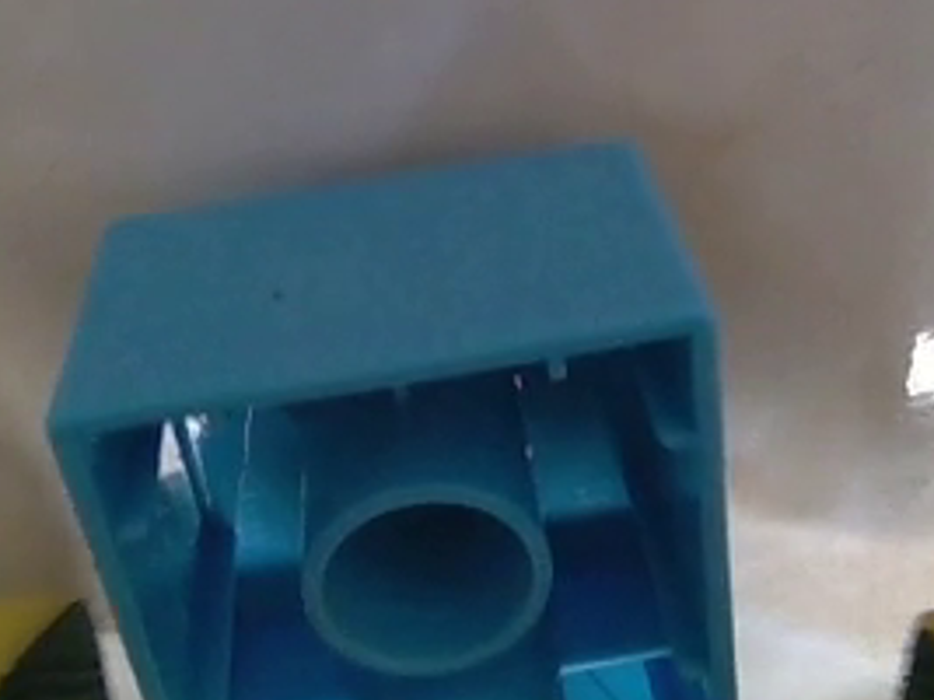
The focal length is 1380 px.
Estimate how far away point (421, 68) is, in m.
0.08
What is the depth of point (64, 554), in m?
0.10
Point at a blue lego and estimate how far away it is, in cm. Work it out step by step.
Position in the image: (404, 369)
Edges: (113, 605), (728, 567)
Apparent span = √((728 − 113)² + (605 − 567)²) = 616 px
Physical span ≈ 3.2 cm
Distance from the camera = focal length × physical span ÷ apparent span = 1380 × 3.2 ÷ 616 = 7.2 cm
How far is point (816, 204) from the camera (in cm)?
9.0
